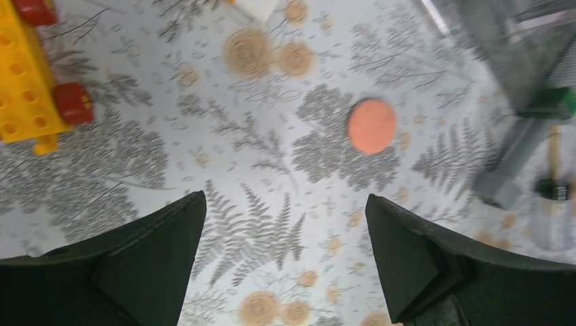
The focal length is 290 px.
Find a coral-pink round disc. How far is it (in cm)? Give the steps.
Location: (371, 125)
Endpoints: (371, 98), (371, 153)
Apparent span = 153 - 98 = 55 px
Real span ≈ 5.4 cm
Distance from the camera = focal length × real span / apparent span = 290 × 5.4 / 55 = 28.5 cm
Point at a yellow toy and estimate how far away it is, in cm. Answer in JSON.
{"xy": [27, 81], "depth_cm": 17.3}
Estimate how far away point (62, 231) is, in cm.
21.9
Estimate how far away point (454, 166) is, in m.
0.332
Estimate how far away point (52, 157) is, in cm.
20.9
